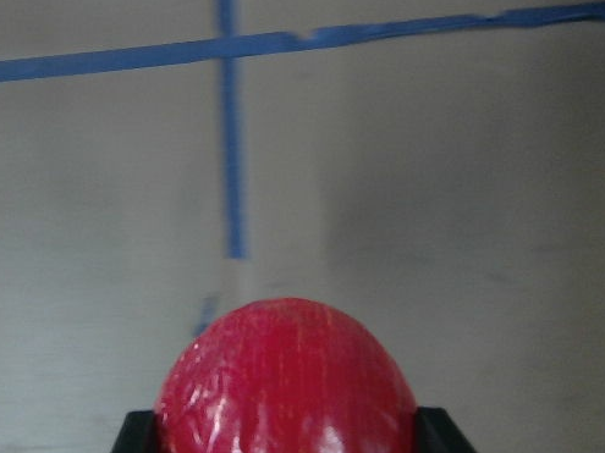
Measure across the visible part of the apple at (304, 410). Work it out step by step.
True size ≈ 6.8 cm
Edges: (155, 410), (414, 410)
Size in pixels = 414 - 155 = 259 px
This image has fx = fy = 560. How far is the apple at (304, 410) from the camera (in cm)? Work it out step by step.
Distance = focal length · true size / size in pixels = 560 · 6.8 / 259 = 14.7 cm
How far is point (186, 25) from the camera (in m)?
0.275
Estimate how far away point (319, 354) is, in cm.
14.3
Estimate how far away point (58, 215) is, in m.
0.288
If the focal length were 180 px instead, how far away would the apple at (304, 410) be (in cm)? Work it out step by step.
Distance = focal length · true size / size in pixels = 180 · 6.8 / 259 = 4.7 cm
